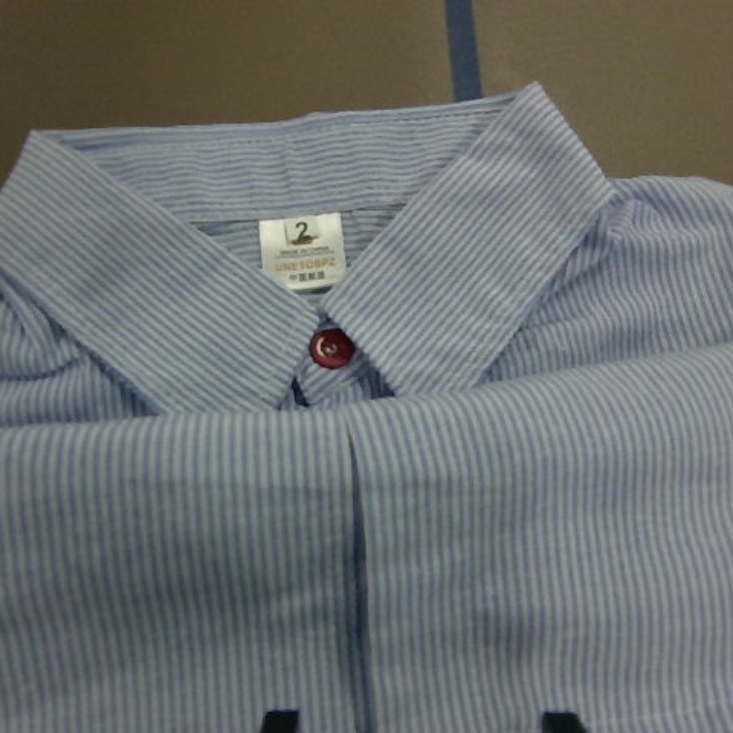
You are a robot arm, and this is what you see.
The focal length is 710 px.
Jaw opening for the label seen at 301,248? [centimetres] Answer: Maybe 2.5 centimetres.
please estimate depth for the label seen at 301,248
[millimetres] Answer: I'd say 217 millimetres.
